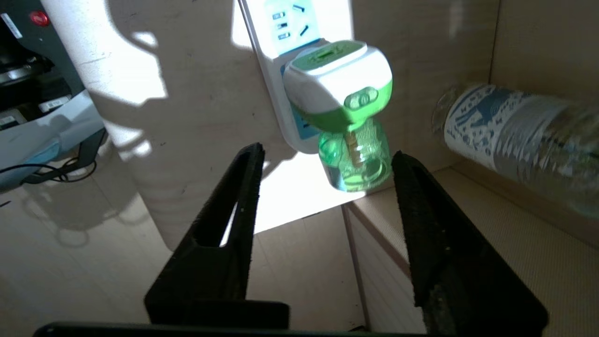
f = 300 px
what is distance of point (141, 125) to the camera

24 centimetres

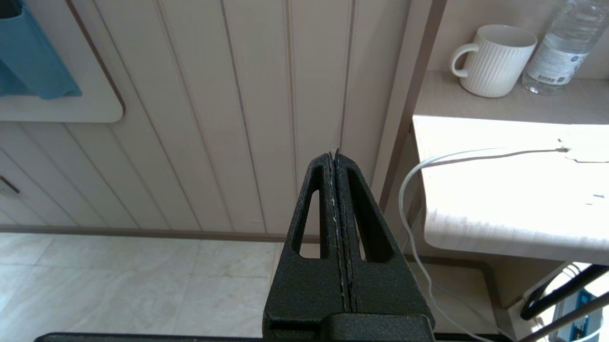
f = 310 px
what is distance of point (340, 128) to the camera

78 centimetres

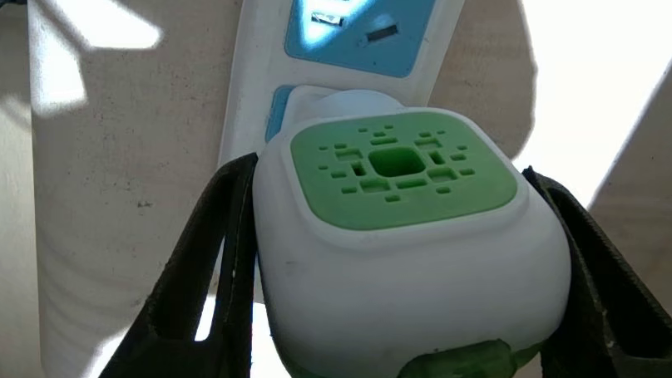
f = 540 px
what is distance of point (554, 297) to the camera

8 centimetres

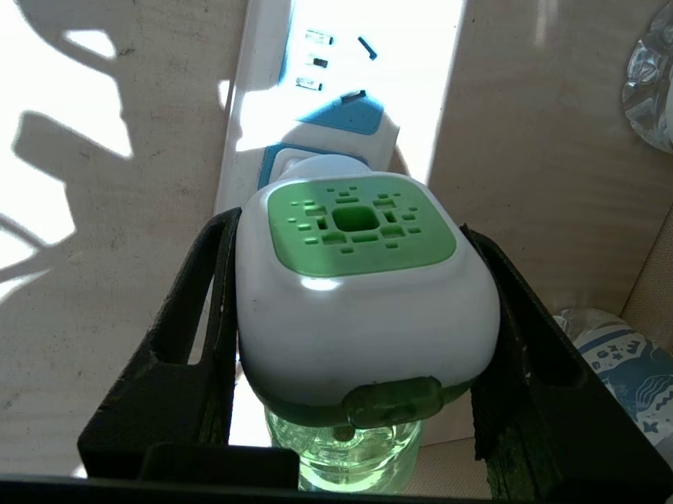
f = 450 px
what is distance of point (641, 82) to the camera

20 centimetres

